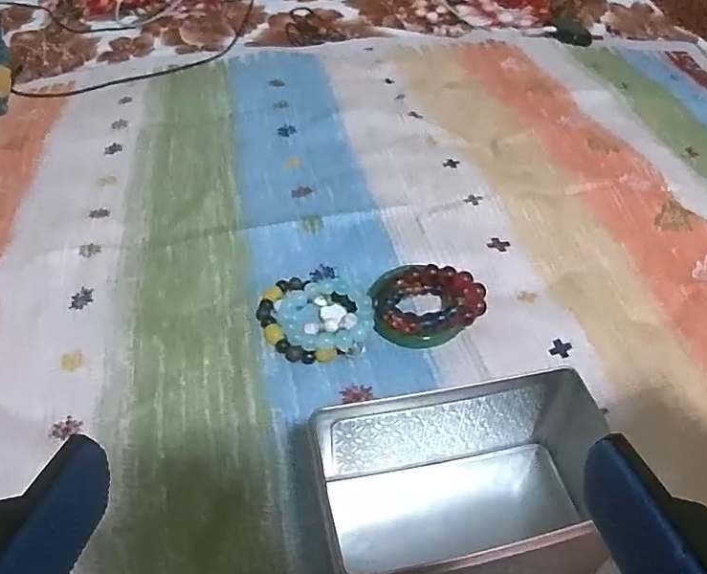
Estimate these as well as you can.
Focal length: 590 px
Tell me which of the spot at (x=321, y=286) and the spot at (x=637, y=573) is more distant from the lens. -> The spot at (x=321, y=286)
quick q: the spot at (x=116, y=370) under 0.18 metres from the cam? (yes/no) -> No
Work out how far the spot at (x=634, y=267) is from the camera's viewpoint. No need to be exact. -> 0.45 metres
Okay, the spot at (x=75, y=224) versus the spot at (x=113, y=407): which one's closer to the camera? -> The spot at (x=113, y=407)
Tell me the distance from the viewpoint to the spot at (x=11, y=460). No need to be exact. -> 0.31 metres
